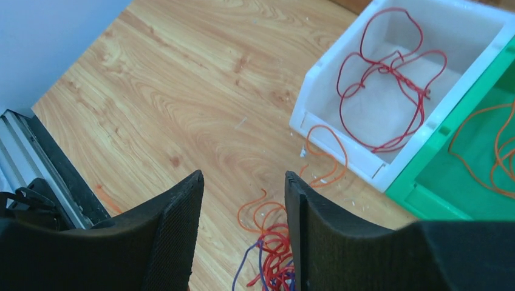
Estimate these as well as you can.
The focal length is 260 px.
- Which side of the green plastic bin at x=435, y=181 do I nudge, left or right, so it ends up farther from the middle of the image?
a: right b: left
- b
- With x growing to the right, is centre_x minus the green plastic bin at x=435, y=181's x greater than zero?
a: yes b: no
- b
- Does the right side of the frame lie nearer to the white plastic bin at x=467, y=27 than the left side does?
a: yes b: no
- a
